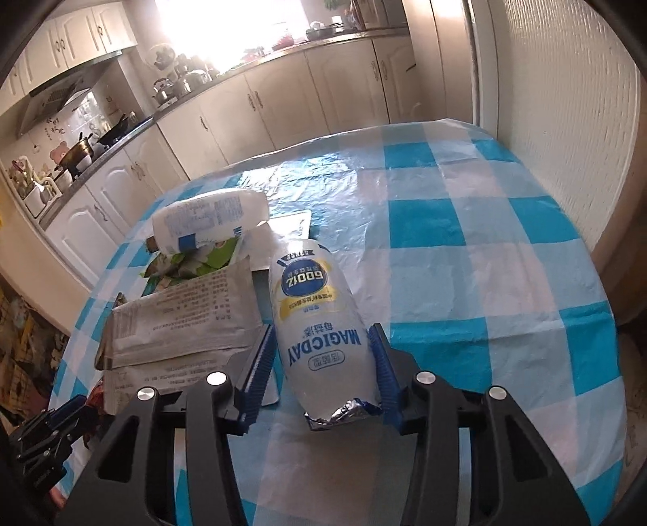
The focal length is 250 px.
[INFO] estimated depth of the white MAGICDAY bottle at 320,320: 10.1 centimetres
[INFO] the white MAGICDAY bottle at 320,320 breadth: 3.9 centimetres
